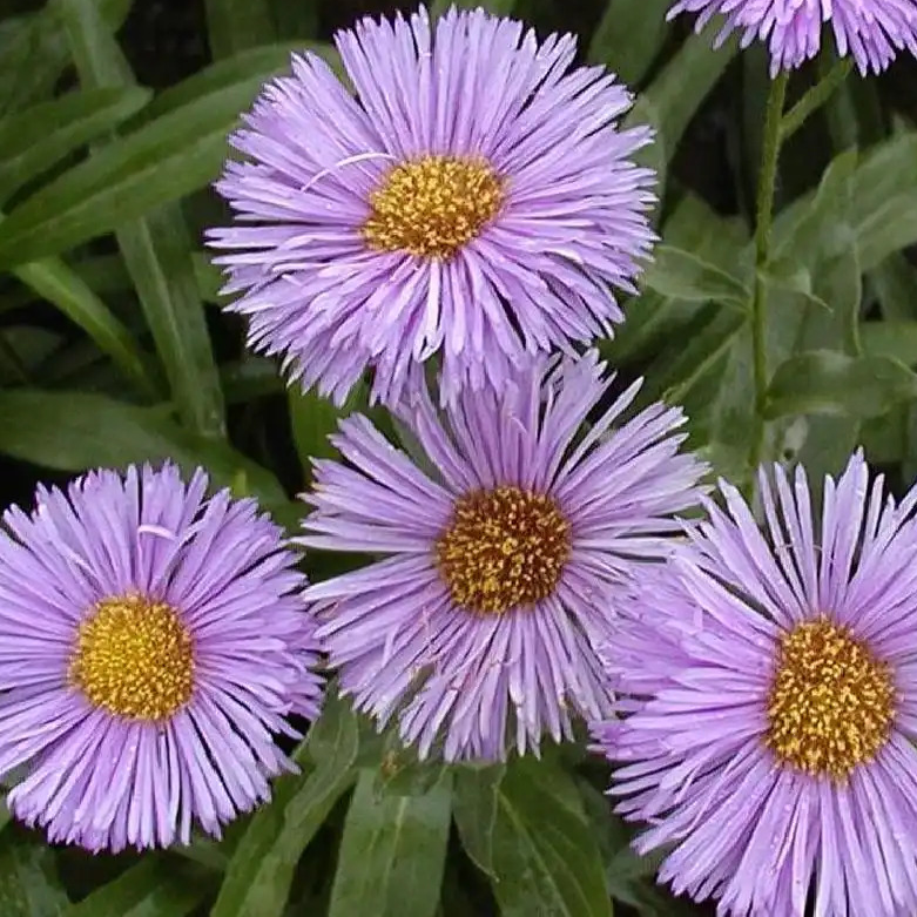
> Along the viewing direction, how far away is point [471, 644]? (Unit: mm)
Around 251 mm.
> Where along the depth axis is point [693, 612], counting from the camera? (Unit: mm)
Around 227 mm.
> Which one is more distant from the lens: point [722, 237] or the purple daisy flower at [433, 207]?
Point [722, 237].
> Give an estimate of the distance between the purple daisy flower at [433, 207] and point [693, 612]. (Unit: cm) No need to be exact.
Around 5 cm.
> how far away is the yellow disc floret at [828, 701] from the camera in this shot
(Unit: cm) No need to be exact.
Around 23 cm.
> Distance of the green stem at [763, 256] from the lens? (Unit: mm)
Around 257 mm.
